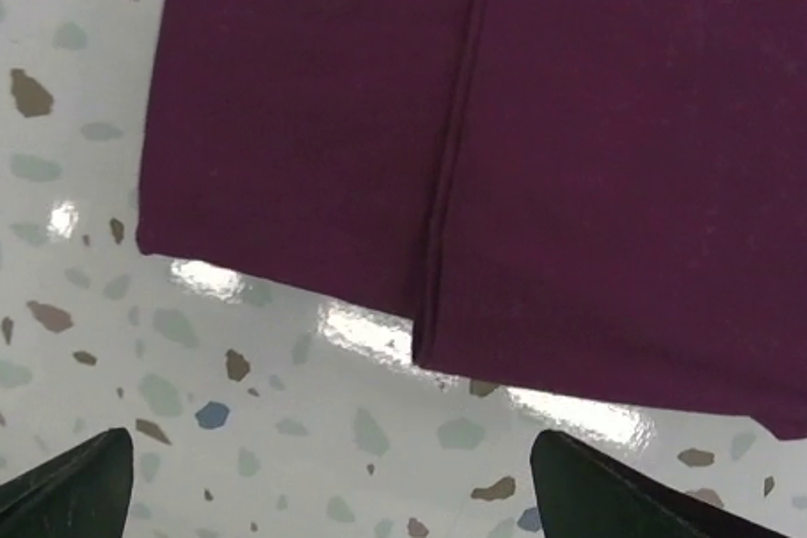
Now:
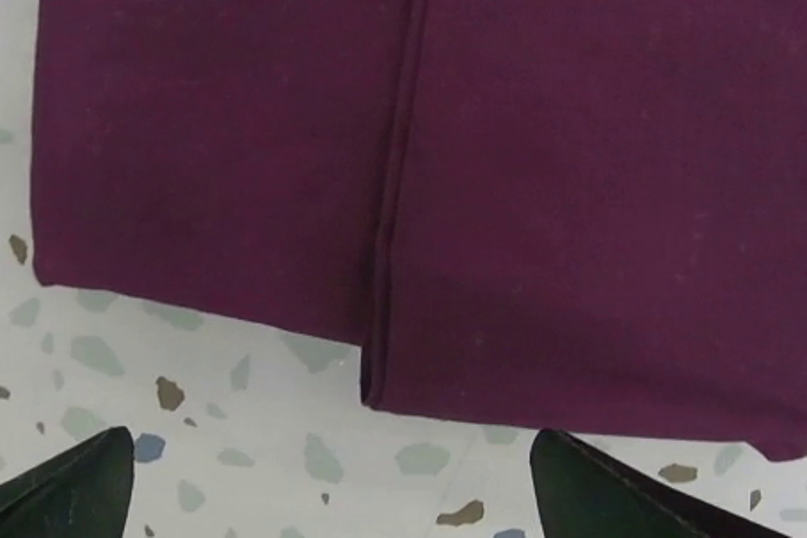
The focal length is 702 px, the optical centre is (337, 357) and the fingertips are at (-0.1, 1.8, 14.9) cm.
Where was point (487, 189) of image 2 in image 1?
[527, 183]
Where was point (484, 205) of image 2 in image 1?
[523, 196]
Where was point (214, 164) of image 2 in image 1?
[295, 155]
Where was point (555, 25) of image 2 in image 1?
[588, 46]
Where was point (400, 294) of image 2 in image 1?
[448, 270]
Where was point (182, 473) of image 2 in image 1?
[242, 440]
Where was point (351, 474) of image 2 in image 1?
[395, 447]
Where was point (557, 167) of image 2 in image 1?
[587, 166]
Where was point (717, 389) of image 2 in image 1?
[729, 369]
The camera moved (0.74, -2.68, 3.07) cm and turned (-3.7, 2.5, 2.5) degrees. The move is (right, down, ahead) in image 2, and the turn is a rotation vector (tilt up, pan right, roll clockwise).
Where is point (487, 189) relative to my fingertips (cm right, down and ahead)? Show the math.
Same point in image 1: (527, 183)
Lens distortion: small
Without the rotation = (527, 183) rotated by (3.7, -2.5, -2.5) degrees = (489, 129)
Shift in y = 129 - 189 = -60 px
Pixels from centre = 129 - 357 = -228 px
Depth = (focal length * move down - pixels from centre * move ahead) / shift = (702 * (-2.68) - (-228) * 3.07) / (-60) = (-1881.36 - (-699.96)) / (-60) = -1181.4 / (-60) = 19.7 cm
Right of the camera = (x - centre x) * depth / focal length = (487 - 337) * 19.7 / 702 = 4.2 cm
Down from the camera = (y - centre y) * depth / focal length = (189 - 357) * 19.7 / 702 = -4.7 cm
Offset = (right, down, depth) - fingertips = (4.2, -4.7, 19.7) - (-0.1, 1.8, 14.9) = (4.3, -6.5, 4.8) cm
Between the fingers? no
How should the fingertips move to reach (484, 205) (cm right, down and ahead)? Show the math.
Same point in image 1: (523, 196)
Lens distortion: small
Without the rotation = (523, 196) rotated by (3.7, -2.5, -2.5) degrees = (485, 142)
Shift in y = 142 - 205 = -63 px
Pixels from centre = 142 - 357 = -215 px
Depth = (focal length * move down - pixels from centre * move ahead) / shift = (702 * (-2.68) - (-215) * 3.07) / (-63) = (-1881.36 - (-660.05)) / (-63) = -1221.31 / (-63) = 19.4 cm
Right of the camera = (x - centre x) * depth / focal length = (484 - 337) * 19.4 / 702 = 4.1 cm
Down from the camera = (y - centre y) * depth / focal length = (205 - 357) * 19.4 / 702 = -4.2 cm
Offset = (right, down, depth) - fingertips = (4.1, -4.2, 19.4) - (-0.1, 1.8, 14.9) = (4.2, -6.0, 4.5) cm
Between the fingers? no
